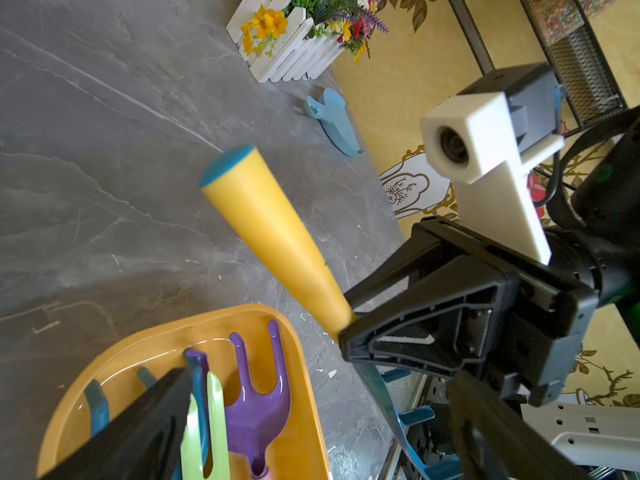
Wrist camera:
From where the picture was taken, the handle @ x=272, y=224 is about 9.6 cm away.
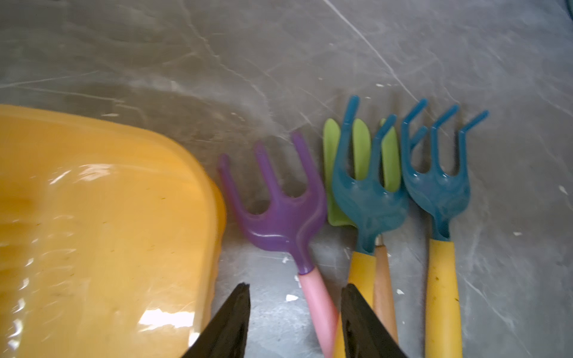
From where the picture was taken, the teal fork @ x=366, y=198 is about 17.1 cm away.
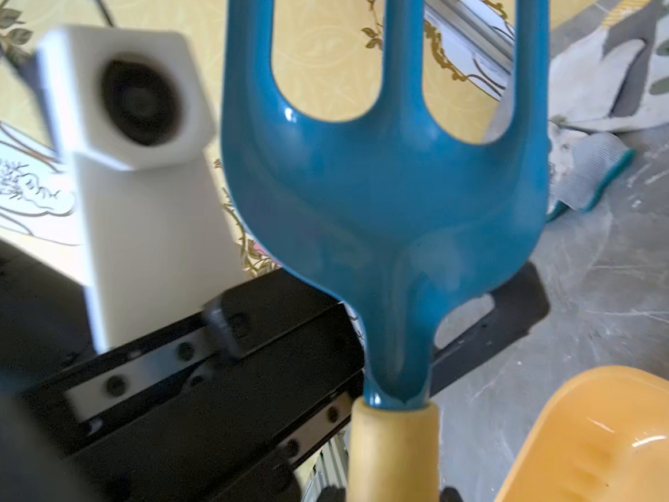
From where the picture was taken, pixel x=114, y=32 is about 11.4 cm away.
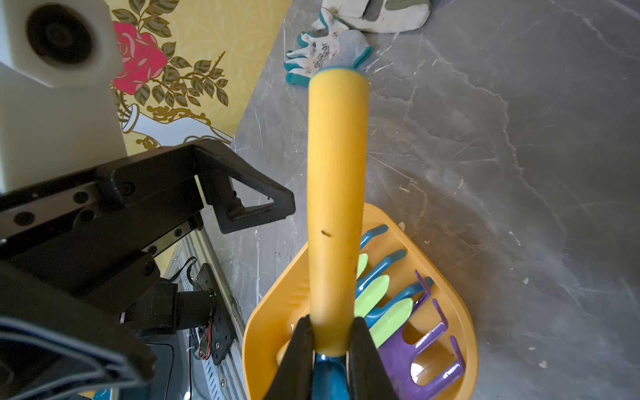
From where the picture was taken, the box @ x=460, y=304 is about 14.6 cm away.
